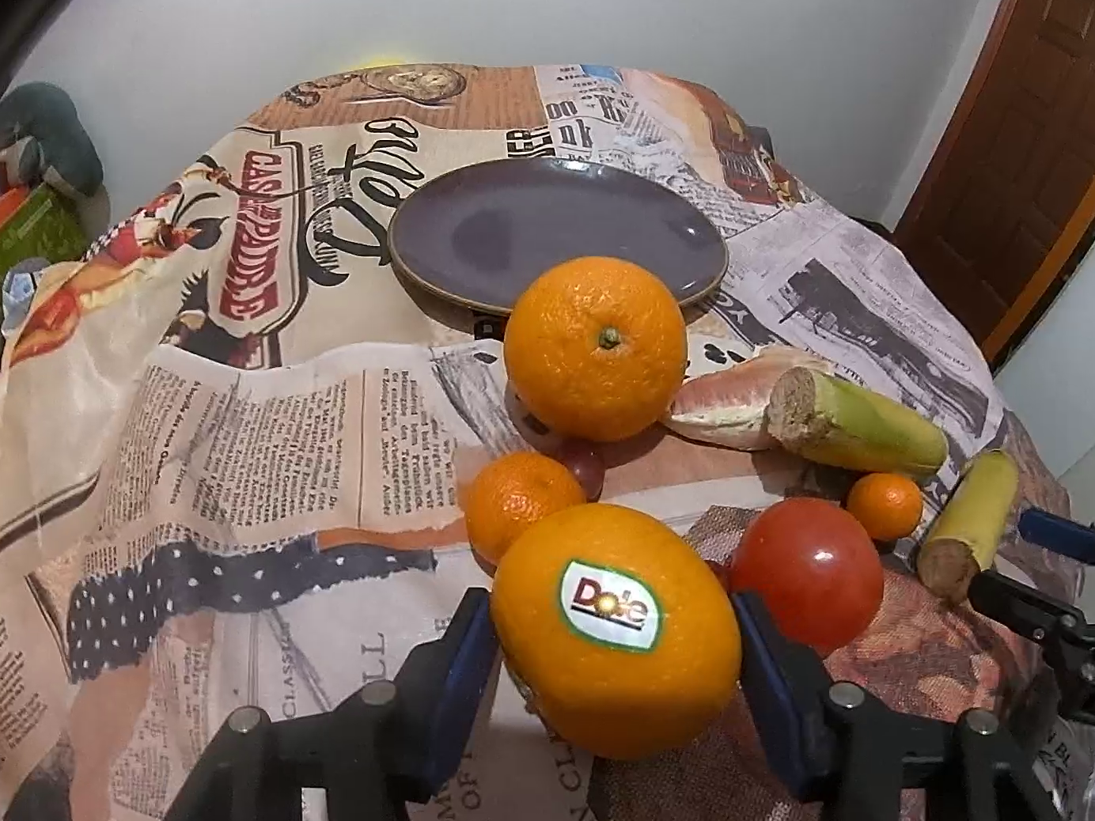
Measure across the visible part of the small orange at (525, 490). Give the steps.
Real size: about 3.5 cm
Edge pixels: (467, 531), (562, 465)
Size in the image = sqrt((562 - 467)^2 + (531 - 465)^2) = 116 px
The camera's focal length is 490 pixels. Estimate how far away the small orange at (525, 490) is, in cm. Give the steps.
Distance from the camera = focal length * real size / size in the image = 490 * 3.5 / 116 = 14.8 cm
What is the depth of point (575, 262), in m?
0.158
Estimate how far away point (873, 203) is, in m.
1.778
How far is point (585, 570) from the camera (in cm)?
8.9
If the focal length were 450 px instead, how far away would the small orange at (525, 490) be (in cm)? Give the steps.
Distance from the camera = focal length * real size / size in the image = 450 * 3.5 / 116 = 13.6 cm
